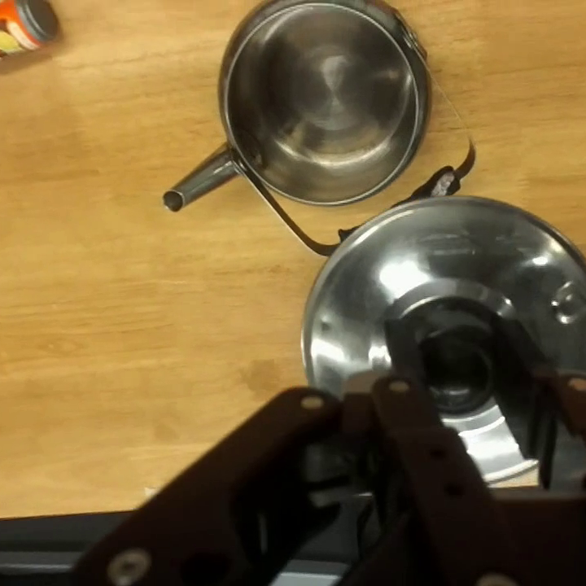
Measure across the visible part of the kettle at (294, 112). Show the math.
True size ≈ 10.7 cm
Edge pixels: (219, 81), (410, 162)
Apparent size = √((410 − 219)² + (162 − 81)²) = 207 px
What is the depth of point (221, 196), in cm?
40.5
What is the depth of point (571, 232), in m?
0.406
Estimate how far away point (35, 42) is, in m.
0.342
